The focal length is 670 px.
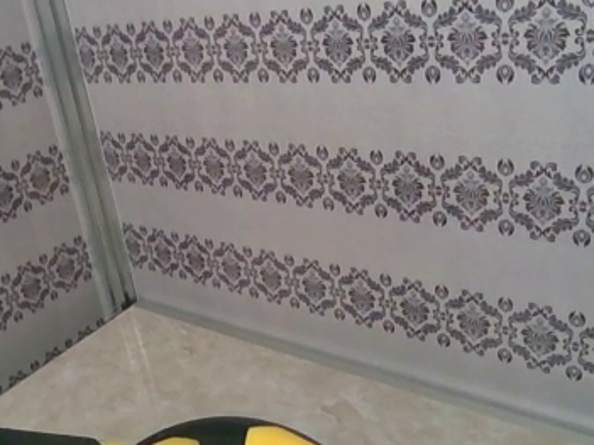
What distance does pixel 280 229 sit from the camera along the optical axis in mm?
752

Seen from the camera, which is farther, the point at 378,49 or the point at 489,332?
the point at 489,332

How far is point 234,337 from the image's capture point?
813mm

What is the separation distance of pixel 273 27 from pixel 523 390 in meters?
0.421

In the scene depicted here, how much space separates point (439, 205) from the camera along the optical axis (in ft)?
2.067

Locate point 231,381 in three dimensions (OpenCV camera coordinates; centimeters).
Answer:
(-7.3, 17.5, 72.9)

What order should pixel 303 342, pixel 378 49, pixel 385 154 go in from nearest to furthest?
pixel 378 49
pixel 385 154
pixel 303 342

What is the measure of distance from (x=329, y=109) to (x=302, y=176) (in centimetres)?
8.5

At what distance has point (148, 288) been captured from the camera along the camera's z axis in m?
0.943

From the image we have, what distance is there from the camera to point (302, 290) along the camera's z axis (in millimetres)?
770

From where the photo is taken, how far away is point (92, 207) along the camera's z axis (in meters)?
0.895

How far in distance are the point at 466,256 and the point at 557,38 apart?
20.9 centimetres

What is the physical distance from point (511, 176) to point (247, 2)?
0.299 m

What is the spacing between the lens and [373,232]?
0.684 m

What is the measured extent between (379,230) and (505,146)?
0.155 metres

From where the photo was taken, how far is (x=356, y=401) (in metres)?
0.680

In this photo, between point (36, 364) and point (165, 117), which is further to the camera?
point (36, 364)

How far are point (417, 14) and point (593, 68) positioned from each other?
14.3 cm

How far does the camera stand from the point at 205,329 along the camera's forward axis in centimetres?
83.4

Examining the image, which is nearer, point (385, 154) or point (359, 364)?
point (385, 154)

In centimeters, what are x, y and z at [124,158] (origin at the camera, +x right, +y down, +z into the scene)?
(-22.7, -8.5, 85.8)

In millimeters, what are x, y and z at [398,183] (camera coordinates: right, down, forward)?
(94, -37, 645)

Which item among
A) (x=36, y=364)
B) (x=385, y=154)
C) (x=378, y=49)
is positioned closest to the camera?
(x=378, y=49)
